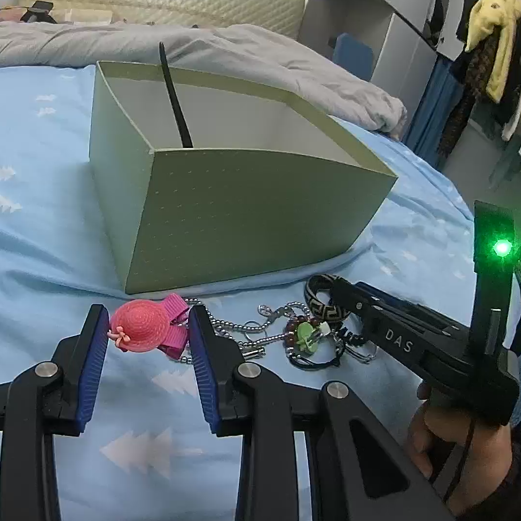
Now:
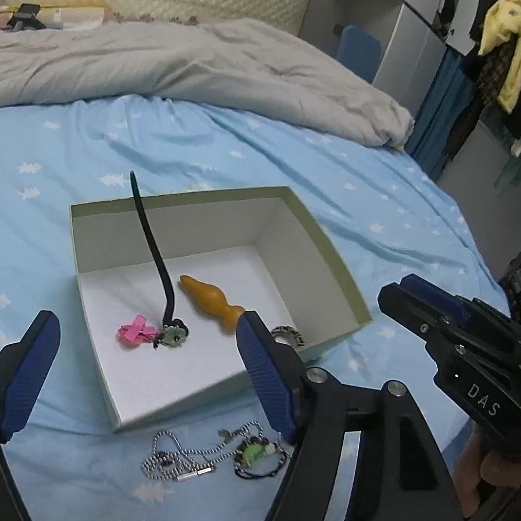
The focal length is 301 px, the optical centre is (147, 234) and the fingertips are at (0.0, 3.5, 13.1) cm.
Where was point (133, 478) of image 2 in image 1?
[151, 360]
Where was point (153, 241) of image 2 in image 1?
[177, 104]
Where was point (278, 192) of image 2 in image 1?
[283, 97]
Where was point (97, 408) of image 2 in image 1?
[105, 266]
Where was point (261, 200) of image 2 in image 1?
[268, 102]
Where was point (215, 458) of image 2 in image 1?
[260, 339]
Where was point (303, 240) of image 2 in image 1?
[314, 133]
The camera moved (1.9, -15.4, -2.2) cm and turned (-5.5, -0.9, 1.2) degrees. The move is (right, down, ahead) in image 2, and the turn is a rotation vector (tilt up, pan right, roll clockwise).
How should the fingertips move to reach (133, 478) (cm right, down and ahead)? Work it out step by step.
In image 1: (151, 360)
Lens distortion: too large to triangulate
Estimated depth ≈ 19.7 cm
Right of the camera ≈ -1.3 cm
Down from the camera ≈ 21.2 cm
From the fingertips = (right, down, depth) − fingertips = (-1.3, 21.2, 19.7) − (0.0, 3.5, 13.1) = (-1.3, 17.7, 6.6) cm
Between the fingers? no
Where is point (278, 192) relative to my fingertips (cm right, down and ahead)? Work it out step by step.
In image 1: (283, 97)
Lens distortion: too large to triangulate
Estimated depth ≈ 31.6 cm
Right of the camera ≈ 14.9 cm
Down from the camera ≈ -4.8 cm
From the fingertips = (right, down, depth) − fingertips = (14.9, -4.8, 31.6) − (0.0, 3.5, 13.1) = (14.9, -8.3, 18.5) cm
Between the fingers? no
